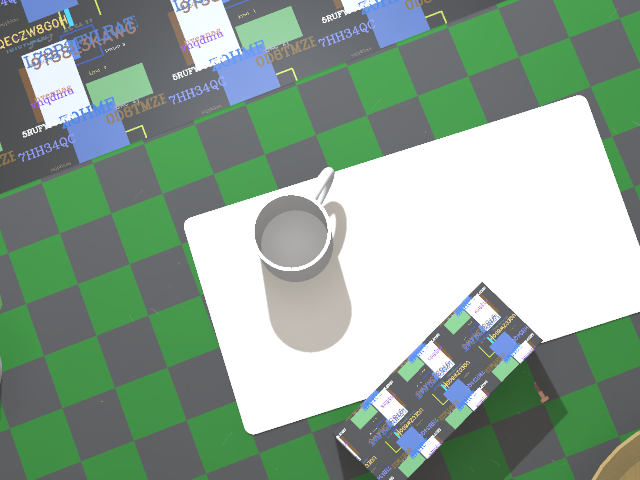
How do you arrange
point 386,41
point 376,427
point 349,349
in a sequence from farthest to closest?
point 386,41
point 349,349
point 376,427

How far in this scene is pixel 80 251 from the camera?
3.880 feet

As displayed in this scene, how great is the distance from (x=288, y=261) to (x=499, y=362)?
0.22 metres

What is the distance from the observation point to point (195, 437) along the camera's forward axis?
1.15m

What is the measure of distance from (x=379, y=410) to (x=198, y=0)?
987mm

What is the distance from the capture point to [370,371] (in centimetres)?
115.6

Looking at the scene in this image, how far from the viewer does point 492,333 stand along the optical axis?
108.9cm

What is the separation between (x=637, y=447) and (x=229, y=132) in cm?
47.0

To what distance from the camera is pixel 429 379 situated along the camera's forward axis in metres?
1.08

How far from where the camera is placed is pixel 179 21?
6.212 feet

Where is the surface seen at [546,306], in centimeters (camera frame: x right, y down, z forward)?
(20.8, 6.1, 116.0)

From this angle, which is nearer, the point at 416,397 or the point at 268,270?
the point at 416,397

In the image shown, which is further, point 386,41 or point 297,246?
point 386,41

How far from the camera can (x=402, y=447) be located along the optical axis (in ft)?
3.53

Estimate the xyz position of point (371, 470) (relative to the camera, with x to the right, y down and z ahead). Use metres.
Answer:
(0.044, 0.196, 1.075)

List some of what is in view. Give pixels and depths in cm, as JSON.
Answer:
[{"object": "box", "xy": [438, 386], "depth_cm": 108.4}]

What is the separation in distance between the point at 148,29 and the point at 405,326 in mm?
896

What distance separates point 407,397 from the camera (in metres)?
1.08
